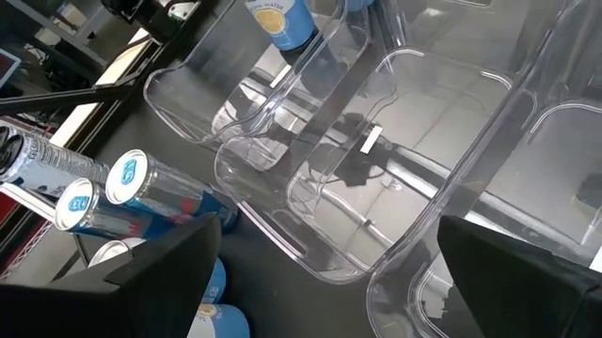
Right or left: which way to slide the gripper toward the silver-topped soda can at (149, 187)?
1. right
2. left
2
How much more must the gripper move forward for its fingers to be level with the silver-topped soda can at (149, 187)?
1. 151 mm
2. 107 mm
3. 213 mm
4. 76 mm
1
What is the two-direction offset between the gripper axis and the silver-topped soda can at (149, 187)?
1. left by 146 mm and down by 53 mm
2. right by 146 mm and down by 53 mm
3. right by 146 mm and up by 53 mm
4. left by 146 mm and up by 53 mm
1
